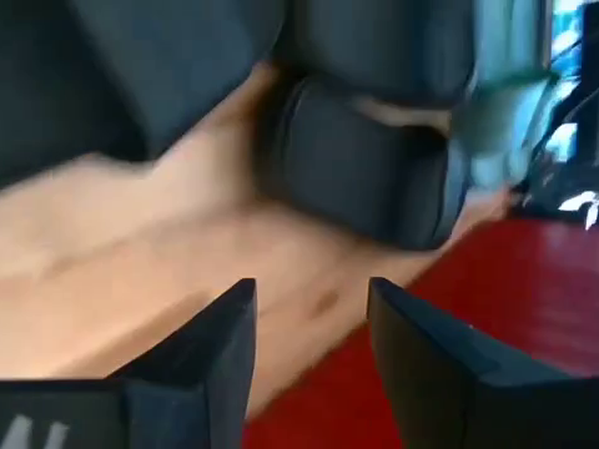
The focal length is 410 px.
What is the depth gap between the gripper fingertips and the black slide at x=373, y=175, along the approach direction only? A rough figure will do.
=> The black slide at x=373, y=175: 20 cm.
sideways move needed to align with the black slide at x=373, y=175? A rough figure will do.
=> About 6 cm to the right.
